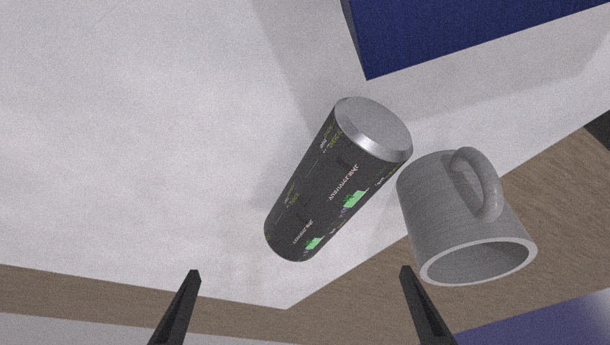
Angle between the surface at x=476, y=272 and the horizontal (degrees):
89
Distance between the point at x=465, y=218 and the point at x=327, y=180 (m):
0.090
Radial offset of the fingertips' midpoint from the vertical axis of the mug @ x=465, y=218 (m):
0.135
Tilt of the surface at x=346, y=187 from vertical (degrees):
76
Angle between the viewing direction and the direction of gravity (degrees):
47
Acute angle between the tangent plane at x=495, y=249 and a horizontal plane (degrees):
89
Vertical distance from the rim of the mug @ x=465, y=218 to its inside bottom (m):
0.072
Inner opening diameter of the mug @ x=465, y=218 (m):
0.063
